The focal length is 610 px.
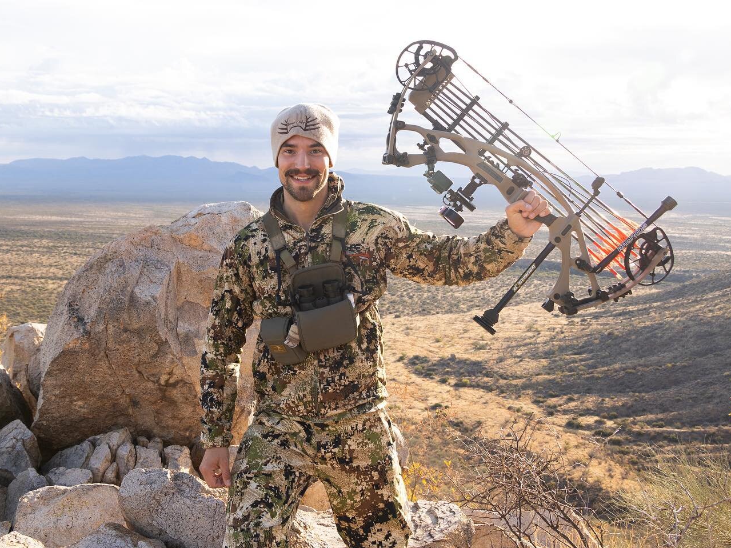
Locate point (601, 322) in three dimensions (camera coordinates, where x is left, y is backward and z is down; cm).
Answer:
(-1268, -3297, 261)

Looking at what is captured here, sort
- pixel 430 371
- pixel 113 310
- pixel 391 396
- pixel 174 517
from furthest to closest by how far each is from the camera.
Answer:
pixel 430 371 → pixel 391 396 → pixel 113 310 → pixel 174 517

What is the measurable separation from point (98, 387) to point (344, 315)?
4.23 meters

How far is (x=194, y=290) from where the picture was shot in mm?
6769

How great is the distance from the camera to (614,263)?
444 centimetres

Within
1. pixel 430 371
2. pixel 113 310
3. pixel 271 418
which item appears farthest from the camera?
pixel 430 371

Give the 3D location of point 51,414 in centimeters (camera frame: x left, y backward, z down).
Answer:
(324, -622, 145)

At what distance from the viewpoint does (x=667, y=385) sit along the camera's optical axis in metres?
21.4

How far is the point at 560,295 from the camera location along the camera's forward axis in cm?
440

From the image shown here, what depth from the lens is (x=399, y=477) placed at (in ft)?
10.8

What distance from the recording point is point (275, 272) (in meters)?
3.35

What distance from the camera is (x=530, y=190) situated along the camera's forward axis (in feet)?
11.3

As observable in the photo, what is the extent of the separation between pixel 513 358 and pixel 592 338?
4398 millimetres

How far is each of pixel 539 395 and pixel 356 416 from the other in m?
20.2

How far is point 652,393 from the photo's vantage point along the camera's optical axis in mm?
20786

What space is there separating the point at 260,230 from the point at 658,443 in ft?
52.0

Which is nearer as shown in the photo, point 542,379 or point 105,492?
point 105,492

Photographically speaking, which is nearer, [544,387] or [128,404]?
[128,404]

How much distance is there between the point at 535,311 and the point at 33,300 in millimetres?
30228

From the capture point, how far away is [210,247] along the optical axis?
22.6ft

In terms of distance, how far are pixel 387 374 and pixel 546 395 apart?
21.4 feet

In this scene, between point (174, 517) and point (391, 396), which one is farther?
point (391, 396)

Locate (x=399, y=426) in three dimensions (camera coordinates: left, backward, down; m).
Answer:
(-0.96, -17.19, 4.30)
